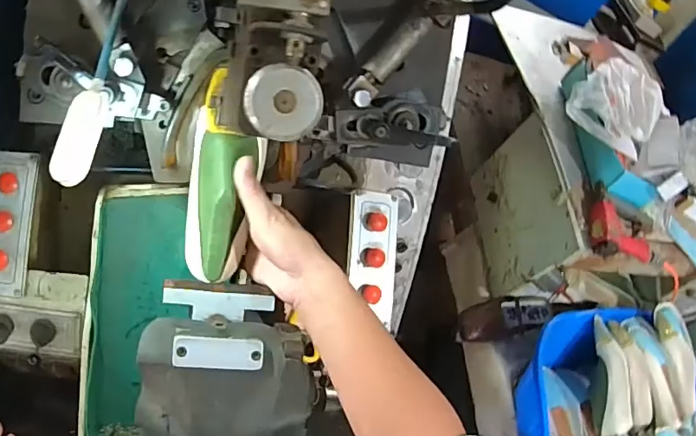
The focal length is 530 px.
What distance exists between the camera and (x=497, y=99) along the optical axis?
1.431 metres

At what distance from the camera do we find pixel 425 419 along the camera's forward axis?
46.2cm

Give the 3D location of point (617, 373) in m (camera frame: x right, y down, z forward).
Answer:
(0.542, 0.280, 0.913)

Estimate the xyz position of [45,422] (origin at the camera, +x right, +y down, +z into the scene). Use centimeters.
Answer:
(-69.4, 48.1, 102.9)

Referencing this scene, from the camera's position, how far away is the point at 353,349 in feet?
1.612

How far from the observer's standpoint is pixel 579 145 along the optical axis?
3.249 feet

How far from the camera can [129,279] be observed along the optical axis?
0.734m

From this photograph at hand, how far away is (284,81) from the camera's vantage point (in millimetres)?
316

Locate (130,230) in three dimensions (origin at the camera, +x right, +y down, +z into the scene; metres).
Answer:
(-0.308, 0.016, 0.709)

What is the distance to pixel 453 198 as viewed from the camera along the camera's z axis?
1275 millimetres

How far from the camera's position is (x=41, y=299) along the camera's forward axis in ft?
2.307

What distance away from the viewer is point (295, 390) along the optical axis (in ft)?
1.693
